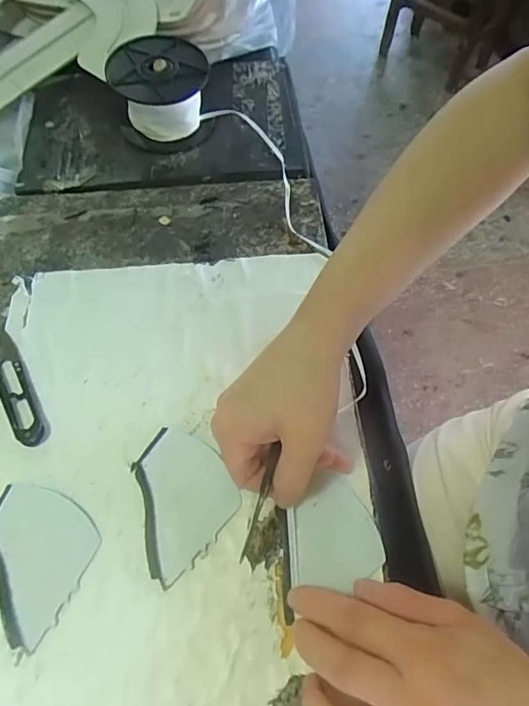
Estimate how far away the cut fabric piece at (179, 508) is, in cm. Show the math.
Edges: (229, 474), (149, 573)
Actual span ~ 8.2 cm
Span in pixels = sqrt((229 - 149)**2 + (573 - 474)**2) = 127 px
Focal length ~ 490 px
Distance = focal length * actual span / span in pixels = 490 * 8.2 / 127 = 31.6 cm
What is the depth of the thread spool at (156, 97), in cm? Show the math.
Edges: (162, 35), (162, 147)
Actual span ~ 11.1 cm
Span in pixels = 147 - 35 = 112 px
Distance = focal length * actual span / span in pixels = 490 * 11.1 / 112 = 48.6 cm
